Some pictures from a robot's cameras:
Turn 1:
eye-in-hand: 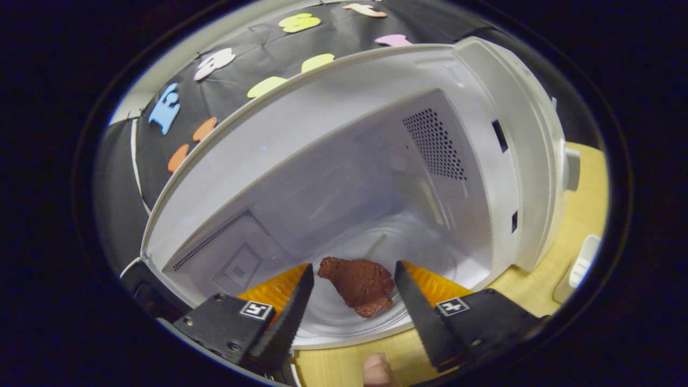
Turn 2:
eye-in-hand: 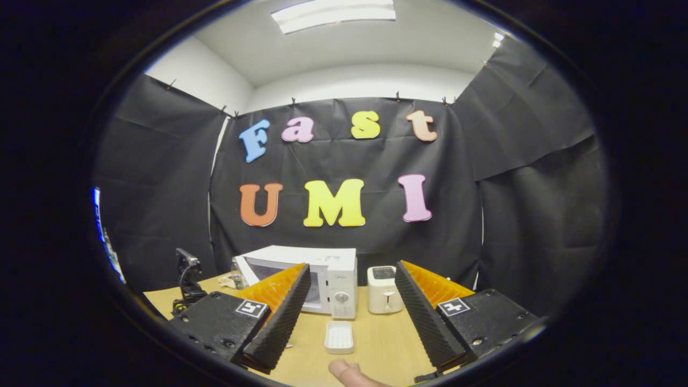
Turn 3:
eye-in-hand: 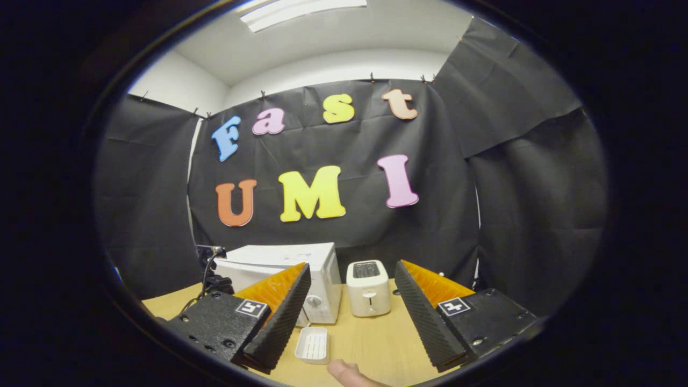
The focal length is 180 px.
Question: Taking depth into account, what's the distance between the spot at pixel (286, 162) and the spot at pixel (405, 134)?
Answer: 72.9 centimetres.

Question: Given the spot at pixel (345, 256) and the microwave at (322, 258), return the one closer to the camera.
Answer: The microwave at (322, 258).

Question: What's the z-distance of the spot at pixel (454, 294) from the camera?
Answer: 7.8 centimetres.

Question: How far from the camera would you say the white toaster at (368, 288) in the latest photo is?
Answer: 42.8 centimetres.

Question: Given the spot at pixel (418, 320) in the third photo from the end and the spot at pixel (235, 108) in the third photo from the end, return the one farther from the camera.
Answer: The spot at pixel (235, 108) in the third photo from the end.

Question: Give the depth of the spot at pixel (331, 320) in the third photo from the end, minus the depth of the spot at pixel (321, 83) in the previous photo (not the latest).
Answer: -129.1 centimetres.

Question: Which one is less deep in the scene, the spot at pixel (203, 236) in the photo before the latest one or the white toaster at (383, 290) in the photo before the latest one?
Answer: The white toaster at (383, 290) in the photo before the latest one.

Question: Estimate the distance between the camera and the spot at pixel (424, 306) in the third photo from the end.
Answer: 6.9 centimetres.

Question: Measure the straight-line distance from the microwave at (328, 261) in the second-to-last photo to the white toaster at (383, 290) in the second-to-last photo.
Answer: 22.4 centimetres.

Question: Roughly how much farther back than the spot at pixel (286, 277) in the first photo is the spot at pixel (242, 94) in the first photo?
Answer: 32.0 centimetres.

